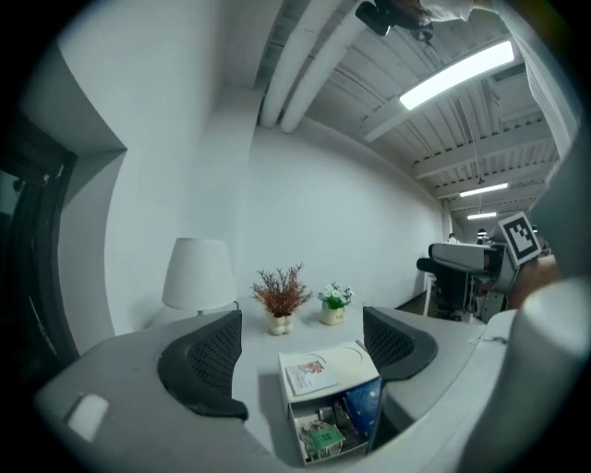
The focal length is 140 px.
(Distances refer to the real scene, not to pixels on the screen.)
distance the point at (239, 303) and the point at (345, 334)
59.8 centimeters

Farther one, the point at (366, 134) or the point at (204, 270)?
the point at (366, 134)

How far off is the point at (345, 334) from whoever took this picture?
48.1 centimeters

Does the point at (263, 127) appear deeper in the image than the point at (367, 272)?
no

